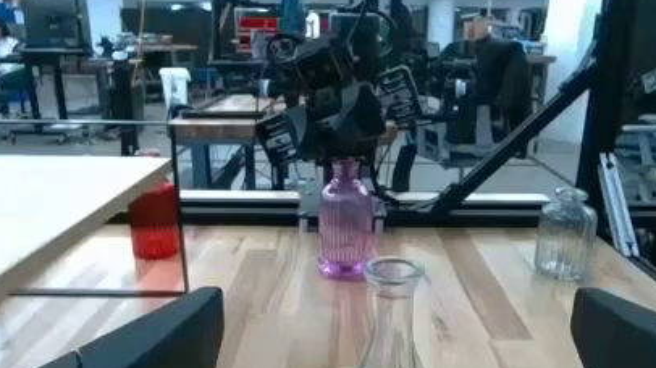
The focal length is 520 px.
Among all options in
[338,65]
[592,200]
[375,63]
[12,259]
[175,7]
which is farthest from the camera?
[175,7]

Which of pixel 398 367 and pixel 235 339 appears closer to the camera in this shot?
pixel 398 367

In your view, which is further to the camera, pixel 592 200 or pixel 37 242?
pixel 592 200

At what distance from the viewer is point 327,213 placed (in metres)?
0.585

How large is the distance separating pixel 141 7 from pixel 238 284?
164.90 inches

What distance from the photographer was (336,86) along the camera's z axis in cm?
57.9

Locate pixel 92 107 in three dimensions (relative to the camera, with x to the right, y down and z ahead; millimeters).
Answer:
(-1883, -608, 4349)

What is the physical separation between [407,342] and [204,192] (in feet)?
2.058

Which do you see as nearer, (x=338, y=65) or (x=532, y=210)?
(x=338, y=65)

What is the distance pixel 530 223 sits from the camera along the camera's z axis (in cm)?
75.3

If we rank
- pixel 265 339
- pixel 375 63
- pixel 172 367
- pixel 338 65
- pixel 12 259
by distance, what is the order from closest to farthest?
pixel 172 367 → pixel 12 259 → pixel 265 339 → pixel 338 65 → pixel 375 63

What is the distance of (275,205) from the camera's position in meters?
0.817

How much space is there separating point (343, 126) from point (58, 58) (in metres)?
4.396

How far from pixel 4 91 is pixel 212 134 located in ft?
11.070

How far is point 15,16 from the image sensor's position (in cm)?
424.8

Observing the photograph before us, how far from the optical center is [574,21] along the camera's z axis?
13.302ft

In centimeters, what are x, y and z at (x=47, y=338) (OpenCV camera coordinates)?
(-25.0, 13.8, 47.0)

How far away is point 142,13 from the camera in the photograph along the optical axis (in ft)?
13.940

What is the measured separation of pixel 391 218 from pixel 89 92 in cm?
416.3

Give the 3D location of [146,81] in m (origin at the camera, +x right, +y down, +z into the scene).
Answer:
(-1.391, -0.780, 4.157)

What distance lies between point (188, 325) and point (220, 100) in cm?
230.2

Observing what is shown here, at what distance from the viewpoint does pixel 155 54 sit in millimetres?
4209

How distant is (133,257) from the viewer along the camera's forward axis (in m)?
0.652
